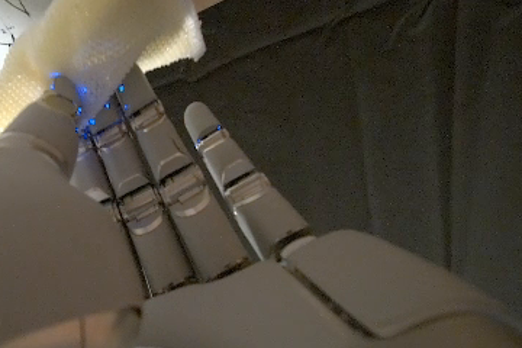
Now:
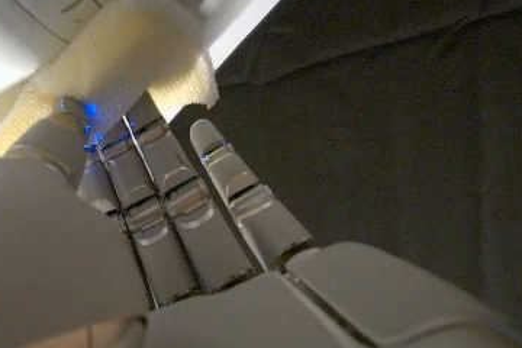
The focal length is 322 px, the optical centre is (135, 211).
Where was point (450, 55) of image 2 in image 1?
[330, 47]
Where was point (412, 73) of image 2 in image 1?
[305, 63]
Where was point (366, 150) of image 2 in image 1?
[278, 132]
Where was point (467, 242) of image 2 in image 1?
[357, 205]
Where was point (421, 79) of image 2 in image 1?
[312, 68]
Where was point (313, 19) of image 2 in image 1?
[229, 20]
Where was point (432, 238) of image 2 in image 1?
[333, 204]
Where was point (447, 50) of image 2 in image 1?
[327, 43]
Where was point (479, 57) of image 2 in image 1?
[349, 48]
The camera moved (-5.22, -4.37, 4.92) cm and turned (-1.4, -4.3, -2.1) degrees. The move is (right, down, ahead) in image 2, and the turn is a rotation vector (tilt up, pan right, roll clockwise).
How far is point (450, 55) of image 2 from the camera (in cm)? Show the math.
Same point in image 1: (330, 47)
Lens distortion: small, but non-square pixels can throw off triangulation
Depth by eye ≈ 37.5 cm
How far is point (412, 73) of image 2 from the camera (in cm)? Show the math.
Same point in image 1: (305, 63)
Lens distortion: small, but non-square pixels can throw off triangulation
Depth by eye ≈ 40.7 cm
